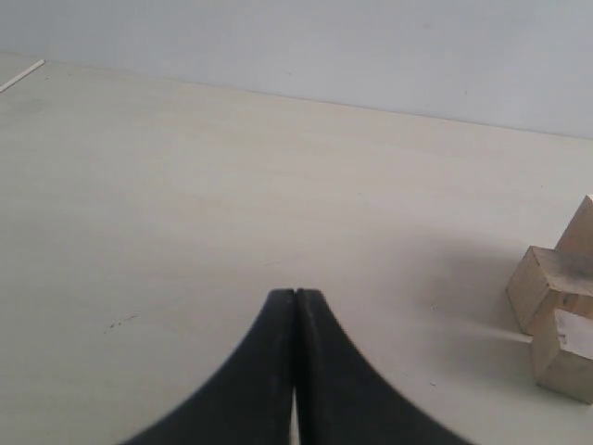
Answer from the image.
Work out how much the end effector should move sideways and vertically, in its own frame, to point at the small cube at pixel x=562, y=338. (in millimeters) 174 to the right; 118 down
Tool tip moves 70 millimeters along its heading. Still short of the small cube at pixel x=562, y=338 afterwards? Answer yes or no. Yes
